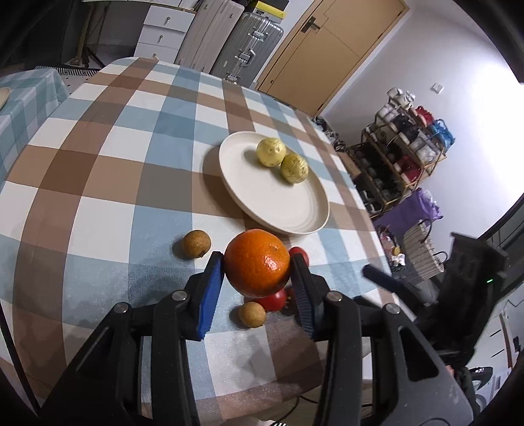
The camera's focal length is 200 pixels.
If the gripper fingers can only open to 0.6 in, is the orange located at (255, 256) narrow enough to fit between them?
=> no
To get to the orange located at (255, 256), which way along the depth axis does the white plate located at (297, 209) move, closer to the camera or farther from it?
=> closer
